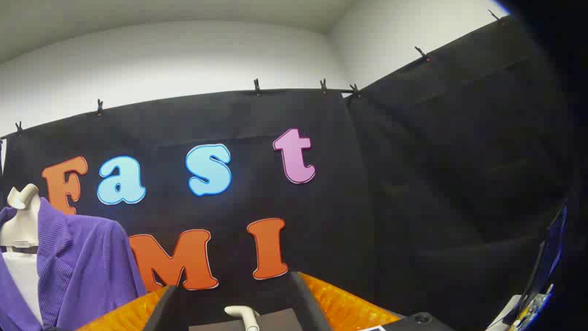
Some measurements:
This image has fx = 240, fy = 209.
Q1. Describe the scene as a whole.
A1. Large colourful letters are fixed to a dark cloth backdrop that is clipped up along its top edge, with pale wall showing above it. A garment is displayed on a mannequin or stand at the left. Orange gripper fingers reach in from the bottom of the view.

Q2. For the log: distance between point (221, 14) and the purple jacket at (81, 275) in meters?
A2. 2.12

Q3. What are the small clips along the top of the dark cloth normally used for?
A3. Holding fabric in place

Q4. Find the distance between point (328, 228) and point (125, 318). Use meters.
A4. 1.14

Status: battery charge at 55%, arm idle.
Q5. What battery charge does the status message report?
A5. 55%

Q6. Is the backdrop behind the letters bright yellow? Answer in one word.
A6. No, black.

